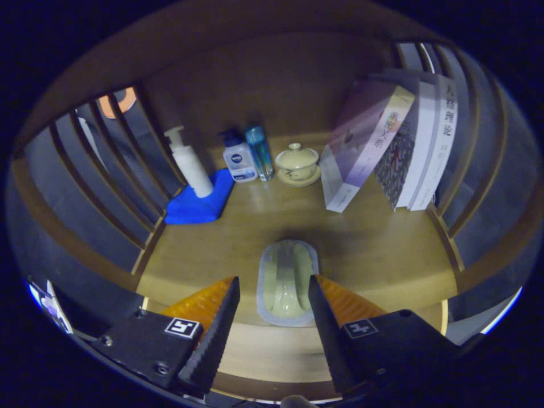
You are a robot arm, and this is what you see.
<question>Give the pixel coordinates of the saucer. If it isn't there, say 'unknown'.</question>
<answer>(299, 182)</answer>
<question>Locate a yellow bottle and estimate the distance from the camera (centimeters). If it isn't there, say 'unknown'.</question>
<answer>unknown</answer>
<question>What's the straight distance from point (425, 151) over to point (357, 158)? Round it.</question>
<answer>Approximately 10 centimeters.</answer>
